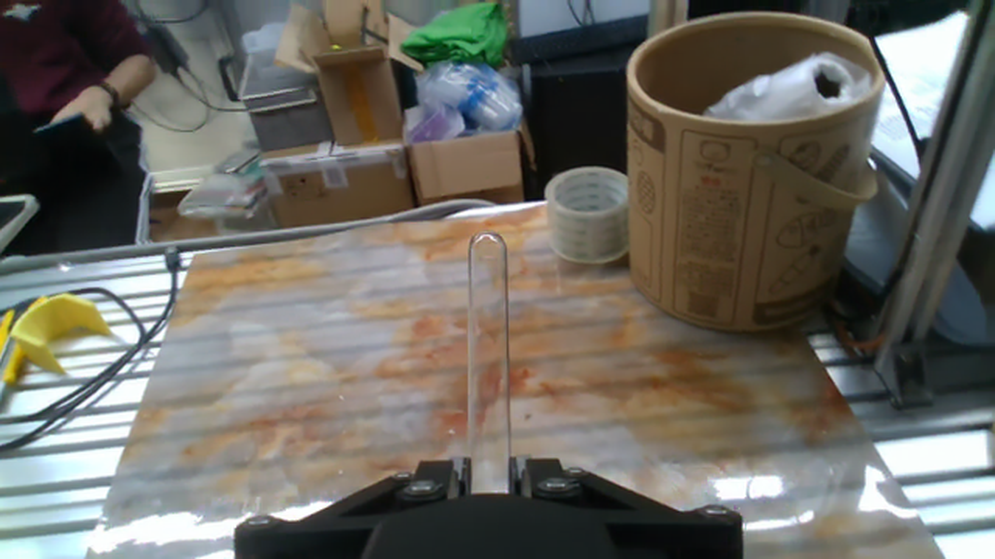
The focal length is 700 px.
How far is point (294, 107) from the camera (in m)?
2.074
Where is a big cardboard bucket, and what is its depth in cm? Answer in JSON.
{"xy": [748, 188], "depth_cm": 53.9}
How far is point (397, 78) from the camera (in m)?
2.194
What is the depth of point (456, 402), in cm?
61.4
